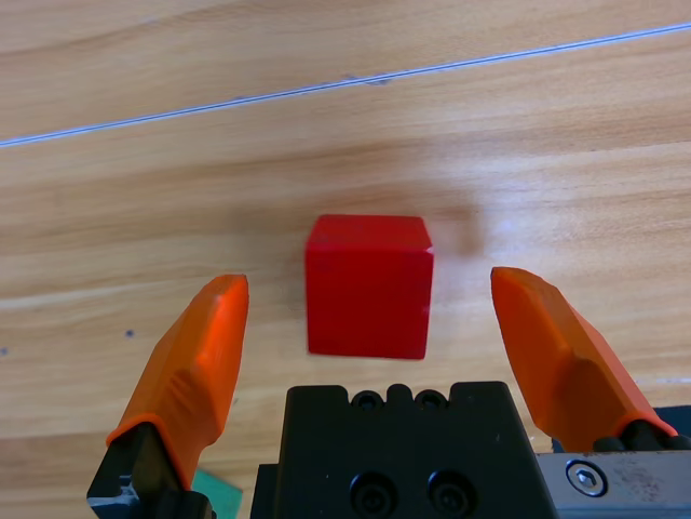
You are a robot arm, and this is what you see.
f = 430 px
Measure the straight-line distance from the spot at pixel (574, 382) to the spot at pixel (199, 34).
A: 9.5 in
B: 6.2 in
B
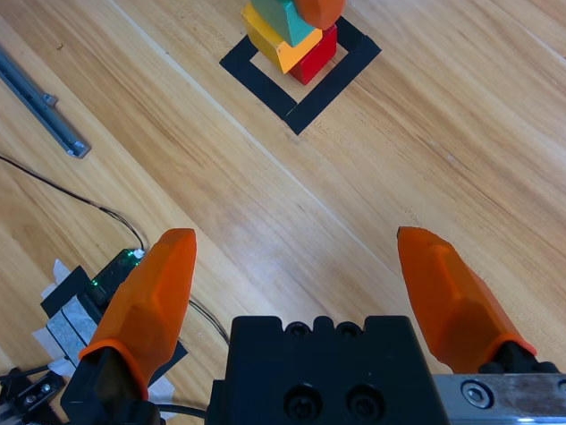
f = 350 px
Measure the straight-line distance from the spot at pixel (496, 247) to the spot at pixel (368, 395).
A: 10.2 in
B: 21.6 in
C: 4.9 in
A
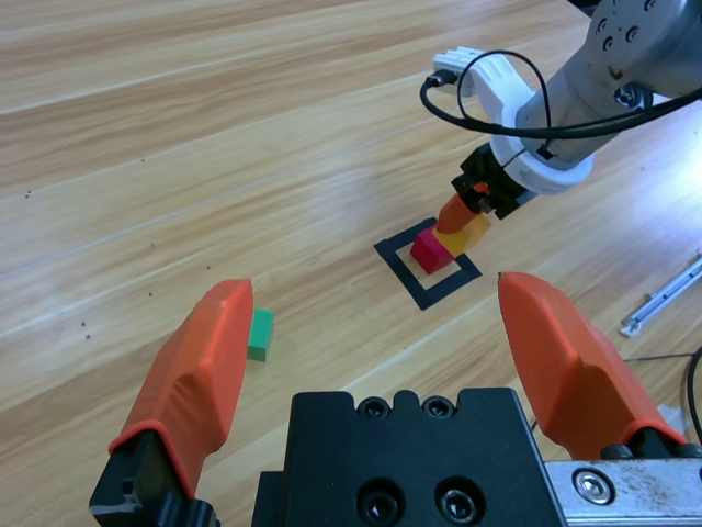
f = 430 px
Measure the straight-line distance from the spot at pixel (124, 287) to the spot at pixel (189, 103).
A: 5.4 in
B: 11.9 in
B
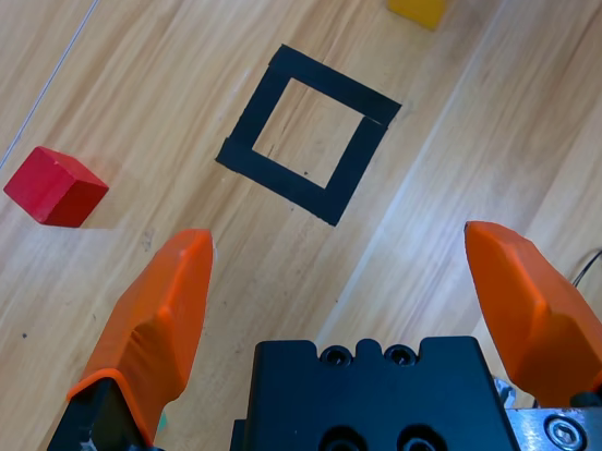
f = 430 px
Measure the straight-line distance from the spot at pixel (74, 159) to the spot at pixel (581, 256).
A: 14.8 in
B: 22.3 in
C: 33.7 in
A
